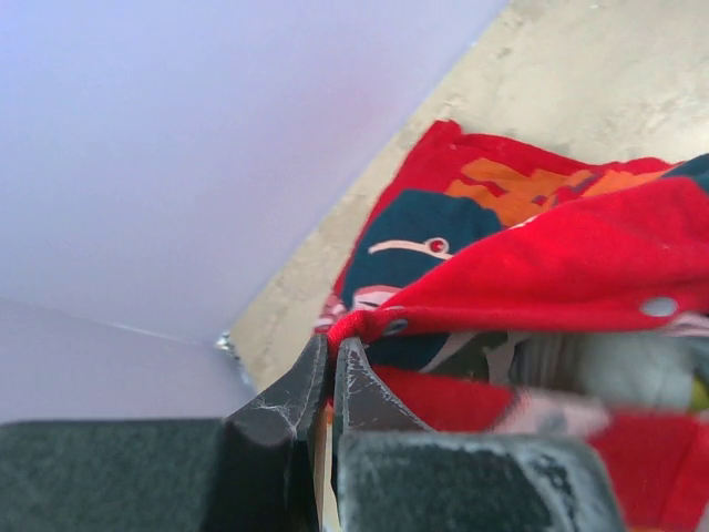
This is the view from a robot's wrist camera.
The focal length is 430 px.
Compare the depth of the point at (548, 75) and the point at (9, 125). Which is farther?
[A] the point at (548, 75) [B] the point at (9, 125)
A

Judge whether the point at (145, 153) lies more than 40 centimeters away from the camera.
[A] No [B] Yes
B

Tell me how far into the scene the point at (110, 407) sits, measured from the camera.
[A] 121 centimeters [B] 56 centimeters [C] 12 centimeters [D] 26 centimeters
B

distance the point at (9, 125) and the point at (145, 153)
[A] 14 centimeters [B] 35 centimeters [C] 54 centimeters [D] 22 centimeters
A

